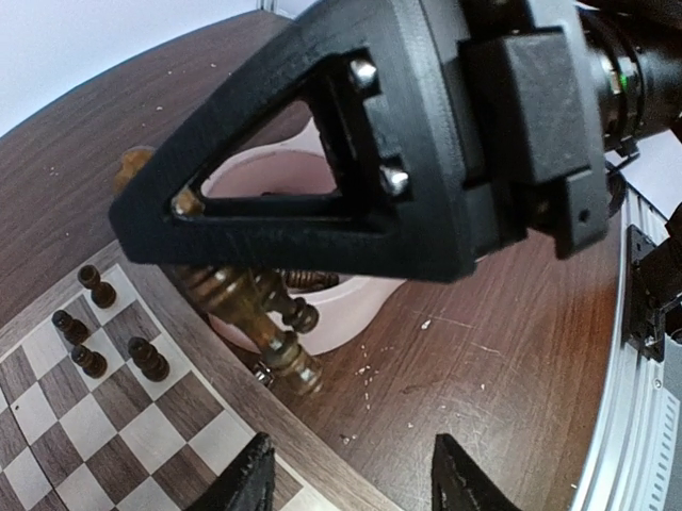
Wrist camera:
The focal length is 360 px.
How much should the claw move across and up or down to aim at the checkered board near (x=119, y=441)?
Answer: Approximately 131 millimetres left and 67 millimetres down.
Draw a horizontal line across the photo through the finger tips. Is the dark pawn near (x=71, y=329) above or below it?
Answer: In the photo, the dark pawn near (x=71, y=329) is above the finger tips.
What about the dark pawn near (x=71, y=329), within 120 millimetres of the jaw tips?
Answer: No
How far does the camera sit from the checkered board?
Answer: I'd estimate 156 millimetres.
